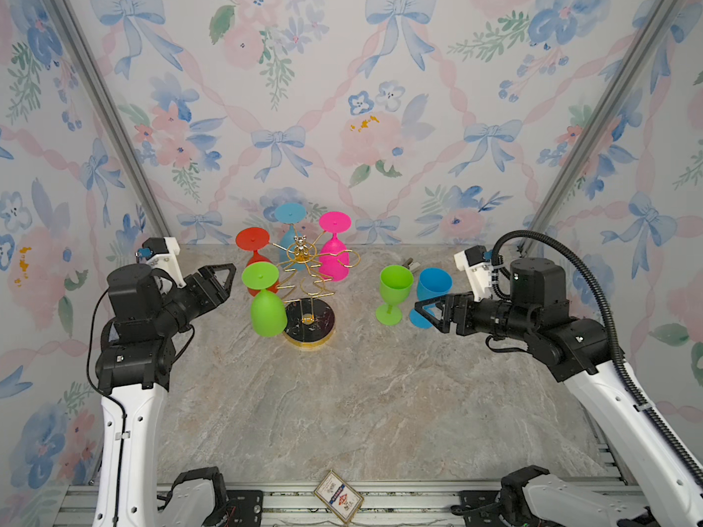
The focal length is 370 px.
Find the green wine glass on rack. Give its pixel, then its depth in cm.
(268, 313), 81.8 cm
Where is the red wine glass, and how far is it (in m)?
(254, 239), 0.827 m
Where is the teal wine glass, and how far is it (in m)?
(290, 214), 0.881 m
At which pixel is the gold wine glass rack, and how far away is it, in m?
(310, 319), 1.024 m
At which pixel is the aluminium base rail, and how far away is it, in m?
(400, 524), 0.744 m
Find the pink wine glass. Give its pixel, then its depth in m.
(335, 254), 0.807 m
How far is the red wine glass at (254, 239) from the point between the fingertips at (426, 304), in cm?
39.7
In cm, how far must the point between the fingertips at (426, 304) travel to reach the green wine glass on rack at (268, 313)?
34.0
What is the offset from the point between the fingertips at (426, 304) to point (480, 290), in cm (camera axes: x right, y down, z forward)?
7.0, -2.8, -7.8
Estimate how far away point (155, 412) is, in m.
0.443
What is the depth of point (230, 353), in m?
0.989
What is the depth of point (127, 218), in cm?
102.7
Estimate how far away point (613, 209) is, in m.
0.923
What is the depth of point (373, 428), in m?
0.865
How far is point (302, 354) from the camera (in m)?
0.990
